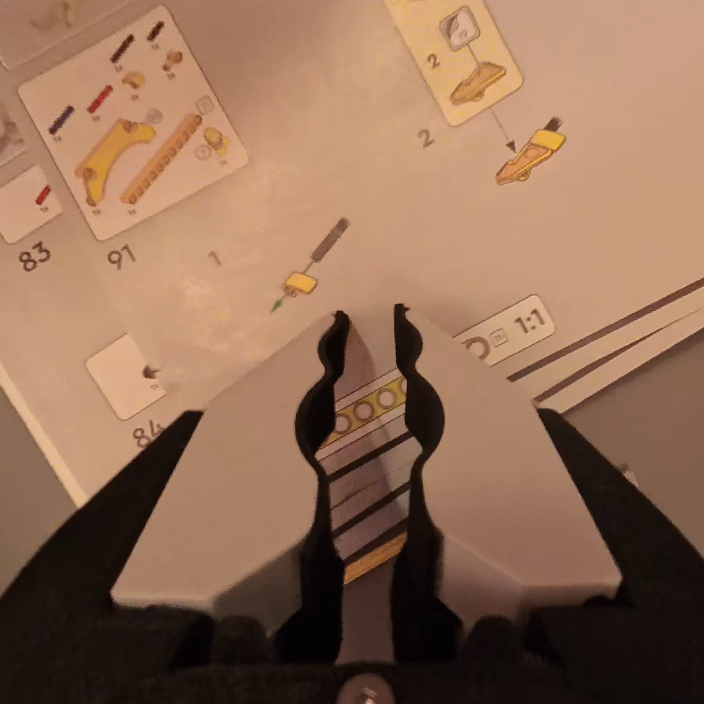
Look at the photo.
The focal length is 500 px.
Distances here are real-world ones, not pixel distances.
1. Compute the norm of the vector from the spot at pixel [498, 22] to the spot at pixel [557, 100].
2.9 cm
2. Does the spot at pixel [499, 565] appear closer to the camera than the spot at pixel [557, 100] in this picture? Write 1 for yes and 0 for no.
1
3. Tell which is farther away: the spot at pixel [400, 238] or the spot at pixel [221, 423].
The spot at pixel [400, 238], by depth.
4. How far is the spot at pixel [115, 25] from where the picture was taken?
Somewhere near 16.3 cm.
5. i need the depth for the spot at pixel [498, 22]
Roughly 14.6 cm from the viewpoint.
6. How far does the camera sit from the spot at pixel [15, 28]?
The camera is 16.6 cm from the spot at pixel [15, 28].
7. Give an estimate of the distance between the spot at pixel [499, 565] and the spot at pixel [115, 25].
It's about 18.9 cm.
